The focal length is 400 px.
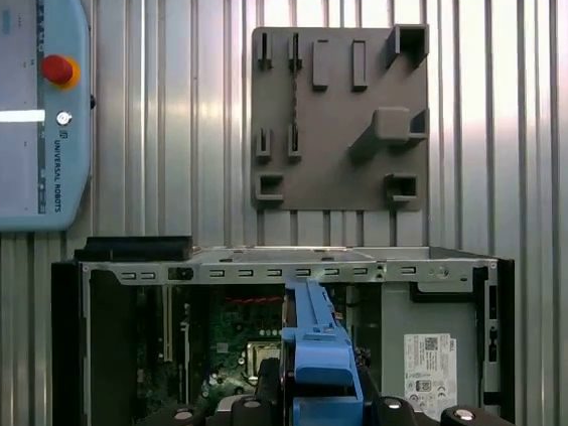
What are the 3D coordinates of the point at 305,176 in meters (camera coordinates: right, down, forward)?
(0.025, -0.042, 0.470)

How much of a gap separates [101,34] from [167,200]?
21.7 centimetres

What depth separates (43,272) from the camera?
47.8 cm

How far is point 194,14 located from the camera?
1.596 feet

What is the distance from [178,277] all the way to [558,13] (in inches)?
21.15

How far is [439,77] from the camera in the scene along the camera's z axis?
48.1 centimetres

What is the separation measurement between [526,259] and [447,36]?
286 mm

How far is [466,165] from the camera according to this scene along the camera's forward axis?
0.48 meters

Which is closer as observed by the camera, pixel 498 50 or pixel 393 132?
pixel 393 132

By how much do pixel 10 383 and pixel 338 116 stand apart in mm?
508

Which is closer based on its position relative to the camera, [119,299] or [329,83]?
[119,299]

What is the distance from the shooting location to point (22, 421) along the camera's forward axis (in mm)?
478

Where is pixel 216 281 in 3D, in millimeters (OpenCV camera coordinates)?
(-52, 52, 306)

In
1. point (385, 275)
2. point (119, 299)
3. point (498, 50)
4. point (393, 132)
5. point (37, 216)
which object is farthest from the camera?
point (498, 50)

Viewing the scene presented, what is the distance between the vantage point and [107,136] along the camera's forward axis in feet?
1.57

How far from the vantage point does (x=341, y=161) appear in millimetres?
471

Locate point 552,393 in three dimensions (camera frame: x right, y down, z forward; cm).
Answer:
(32.5, 21.8, 47.0)

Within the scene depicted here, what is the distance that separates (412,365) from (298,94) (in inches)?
12.41

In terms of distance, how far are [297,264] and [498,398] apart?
0.19m

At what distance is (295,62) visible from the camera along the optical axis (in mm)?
450

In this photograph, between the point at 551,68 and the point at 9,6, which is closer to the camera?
the point at 9,6

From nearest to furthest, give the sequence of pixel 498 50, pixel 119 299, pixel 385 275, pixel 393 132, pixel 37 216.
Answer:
1. pixel 385 275
2. pixel 393 132
3. pixel 119 299
4. pixel 37 216
5. pixel 498 50

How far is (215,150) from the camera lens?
18.79 inches
